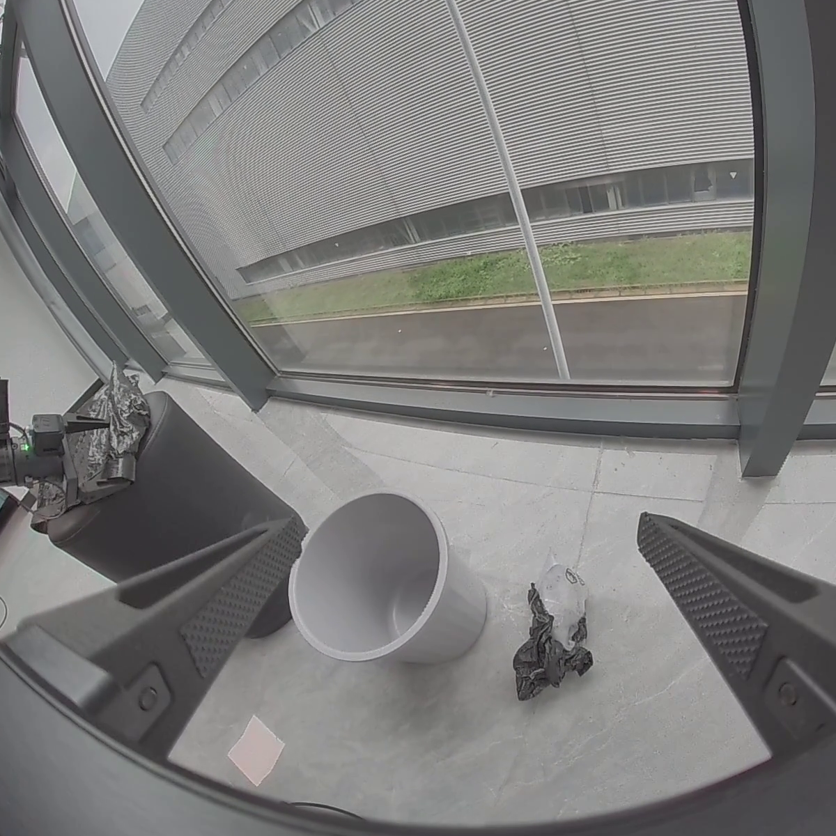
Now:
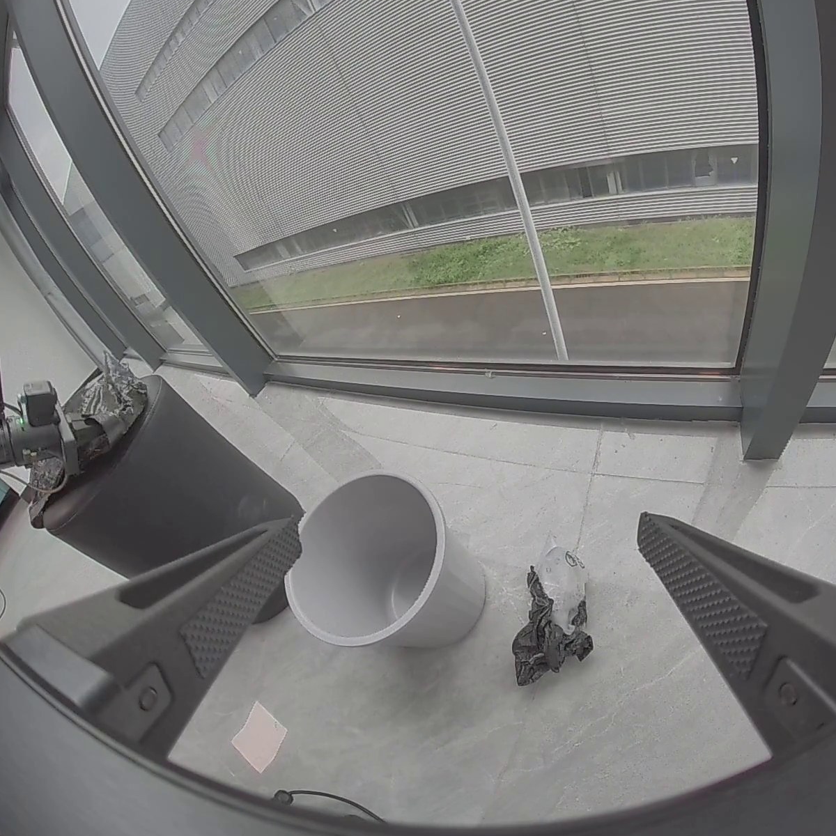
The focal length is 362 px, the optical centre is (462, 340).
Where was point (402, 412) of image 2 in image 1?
[403, 426]
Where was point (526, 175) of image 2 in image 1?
[527, 191]
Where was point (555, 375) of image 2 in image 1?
[556, 393]
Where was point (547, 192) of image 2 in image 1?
[547, 208]
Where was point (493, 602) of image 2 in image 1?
[494, 619]
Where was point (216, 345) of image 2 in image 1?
[218, 358]
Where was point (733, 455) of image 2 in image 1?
[731, 473]
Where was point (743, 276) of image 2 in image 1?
[742, 290]
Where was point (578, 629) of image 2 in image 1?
[578, 645]
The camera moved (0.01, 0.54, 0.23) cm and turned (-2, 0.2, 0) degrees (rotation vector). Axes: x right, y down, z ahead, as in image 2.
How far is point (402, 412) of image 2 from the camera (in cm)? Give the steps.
Same point in image 1: (403, 426)
Lens distortion: small
Corrected for the turn = (403, 426) rotated by (2, -0.2, 0) degrees = (402, 413)
Parallax in y = 413 − 412 = 1 px, too small to triangulate
Depth ≈ 88.1 cm
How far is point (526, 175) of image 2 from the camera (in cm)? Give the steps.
Same point in image 1: (527, 191)
Lens distortion: too large to triangulate
Depth ≈ 50.8 cm
